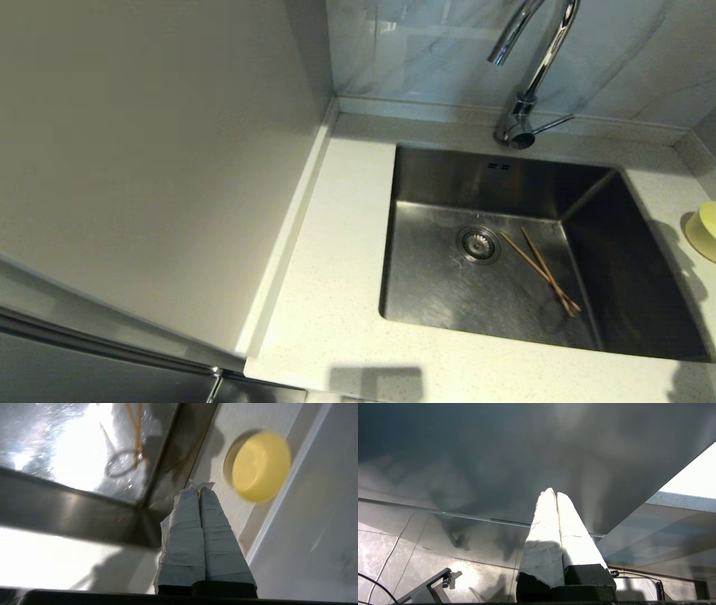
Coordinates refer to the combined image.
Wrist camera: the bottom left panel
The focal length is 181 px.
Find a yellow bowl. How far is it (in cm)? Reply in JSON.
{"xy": [260, 466], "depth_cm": 34.7}
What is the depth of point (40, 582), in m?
0.293
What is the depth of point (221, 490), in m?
0.348
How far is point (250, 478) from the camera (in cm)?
34.7
